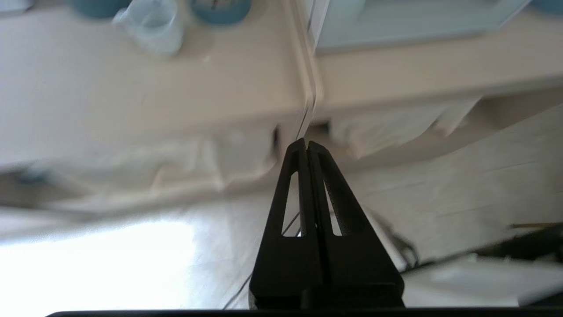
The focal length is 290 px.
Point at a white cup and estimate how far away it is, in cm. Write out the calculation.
Pixel: (149, 20)
Opposite edges: (123, 28), (183, 28)
Apparent size = 183 - 123 = 60 px
True size ≈ 9.2 cm
Depth = focal length · true size / apparent size = 290 · 9.2 / 60 = 44.5 cm
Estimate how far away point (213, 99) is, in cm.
49.5
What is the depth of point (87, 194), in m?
0.92
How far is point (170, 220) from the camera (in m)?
1.30
